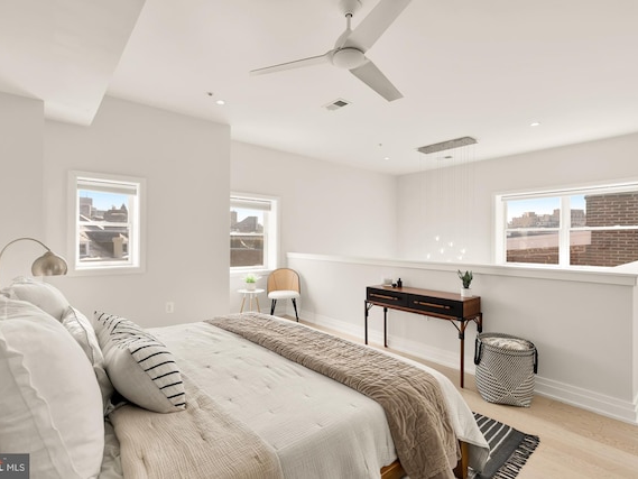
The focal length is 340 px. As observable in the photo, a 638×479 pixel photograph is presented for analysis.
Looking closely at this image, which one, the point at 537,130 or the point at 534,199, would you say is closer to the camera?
the point at 537,130

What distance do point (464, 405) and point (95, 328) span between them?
202 centimetres

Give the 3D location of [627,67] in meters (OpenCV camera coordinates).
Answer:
(2.52, -1.40, 2.88)

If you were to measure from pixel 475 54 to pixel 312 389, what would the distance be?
2.69 meters

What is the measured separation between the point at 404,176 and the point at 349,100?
13.4ft

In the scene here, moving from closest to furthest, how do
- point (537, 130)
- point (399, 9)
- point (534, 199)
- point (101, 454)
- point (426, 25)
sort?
1. point (101, 454)
2. point (399, 9)
3. point (426, 25)
4. point (537, 130)
5. point (534, 199)

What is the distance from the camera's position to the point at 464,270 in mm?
3509

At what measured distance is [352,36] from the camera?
6.19 ft

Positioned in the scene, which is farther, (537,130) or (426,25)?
(537,130)

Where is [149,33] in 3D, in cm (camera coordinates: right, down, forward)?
(-119, -145, 238)

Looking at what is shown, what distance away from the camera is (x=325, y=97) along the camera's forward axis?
11.4ft

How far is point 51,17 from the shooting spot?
1.77m

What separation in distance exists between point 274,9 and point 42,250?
2756 millimetres

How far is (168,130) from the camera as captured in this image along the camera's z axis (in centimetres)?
387

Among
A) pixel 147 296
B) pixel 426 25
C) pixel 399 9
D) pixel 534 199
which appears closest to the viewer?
pixel 399 9

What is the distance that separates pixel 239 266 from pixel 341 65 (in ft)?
12.3

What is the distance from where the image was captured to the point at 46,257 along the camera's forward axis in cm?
197

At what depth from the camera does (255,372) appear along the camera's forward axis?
173 centimetres

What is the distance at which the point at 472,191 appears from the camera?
628 centimetres

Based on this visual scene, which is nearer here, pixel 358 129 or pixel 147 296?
pixel 147 296

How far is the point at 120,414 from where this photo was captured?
1.30 m

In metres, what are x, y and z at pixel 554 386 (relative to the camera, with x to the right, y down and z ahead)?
(1.96, 1.22, 2.91)

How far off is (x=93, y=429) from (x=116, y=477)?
161 mm
